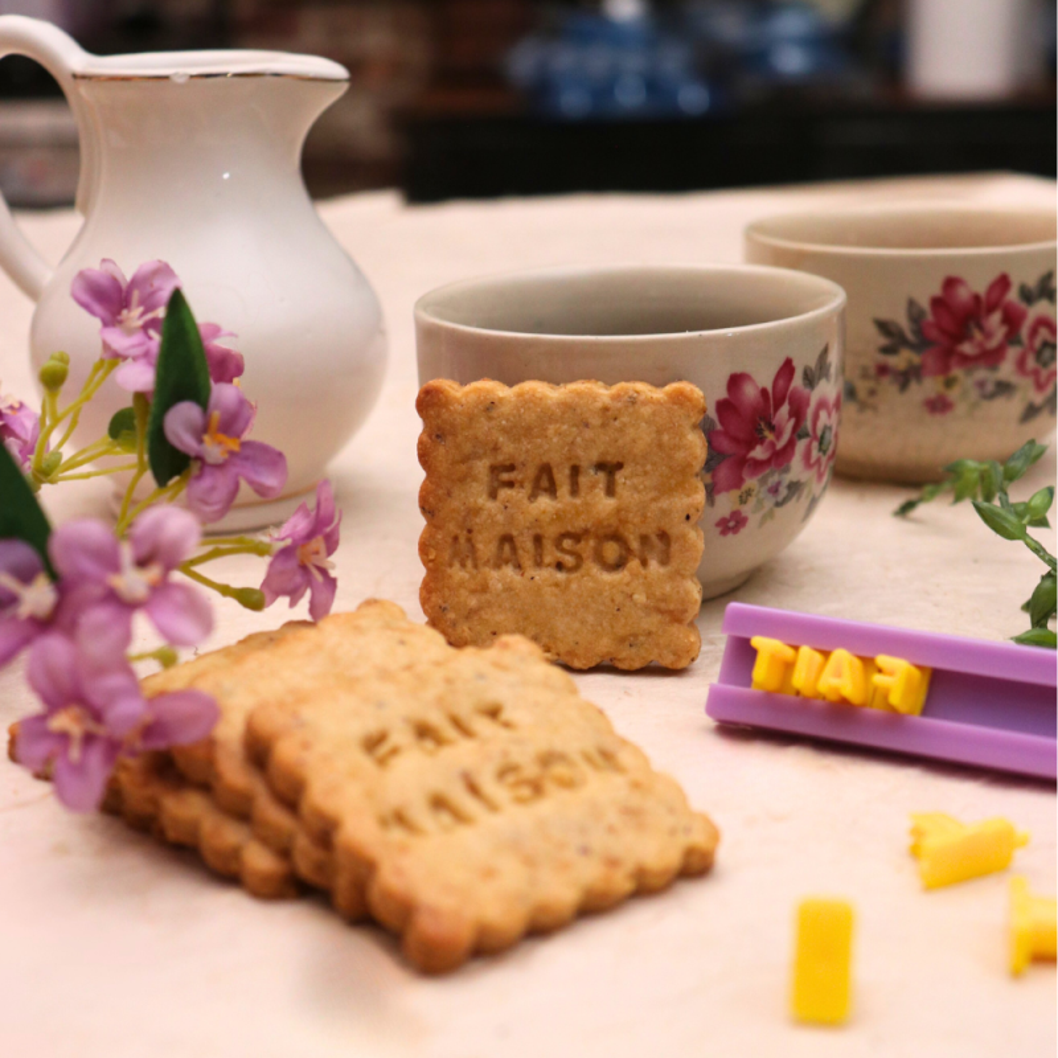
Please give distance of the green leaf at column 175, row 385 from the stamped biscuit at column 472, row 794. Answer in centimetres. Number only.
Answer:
10.4
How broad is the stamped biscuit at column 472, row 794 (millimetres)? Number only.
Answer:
62
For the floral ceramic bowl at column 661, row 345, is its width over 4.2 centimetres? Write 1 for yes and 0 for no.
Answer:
1
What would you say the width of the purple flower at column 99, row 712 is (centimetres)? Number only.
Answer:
3.5
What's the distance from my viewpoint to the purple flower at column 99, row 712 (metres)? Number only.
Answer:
0.368
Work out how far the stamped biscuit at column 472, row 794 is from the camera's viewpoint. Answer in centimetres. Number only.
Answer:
37.4
